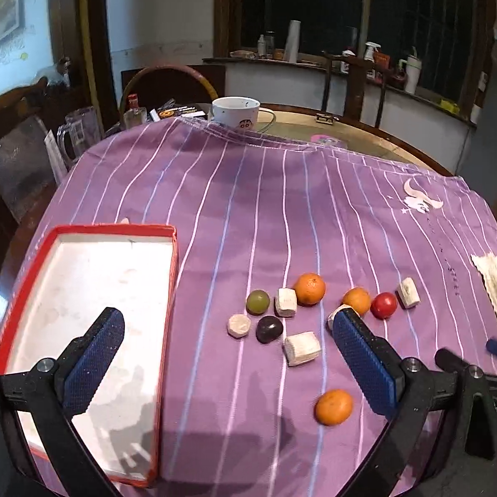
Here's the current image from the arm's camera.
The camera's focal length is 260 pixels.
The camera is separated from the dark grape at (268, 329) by 9.5 in.
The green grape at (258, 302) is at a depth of 10.3 in.
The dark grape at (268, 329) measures 1.1 in across.
